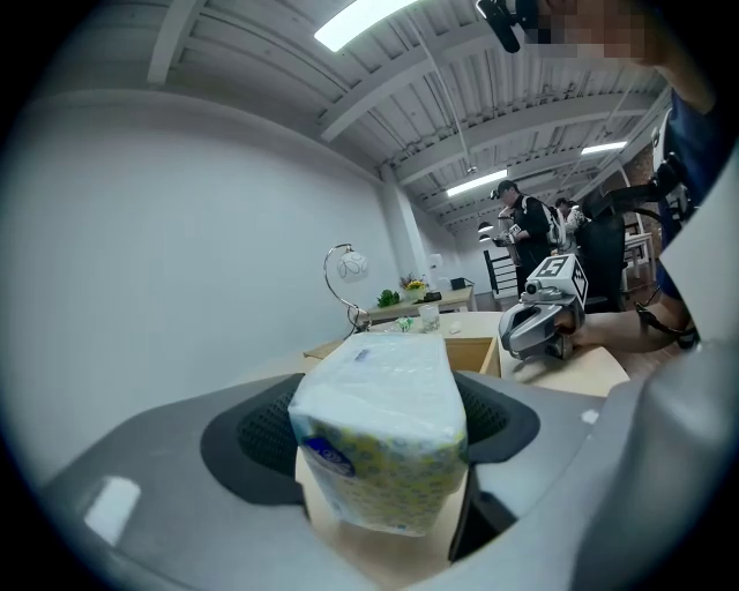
Looking at this photo, is the spot at pixel (266, 157) or the tissue pack at (380, 421) farther from where the picture was taken?
A) the spot at pixel (266, 157)
B) the tissue pack at (380, 421)
A
Is the spot at pixel (464, 181) more than 5m from where the picture was taken?
A) No
B) Yes
A
How far off is the spot at pixel (412, 133) from whoever took this picture?
A) 1.4m
B) 0.7m
C) 2.0m
D) 1.0m
C
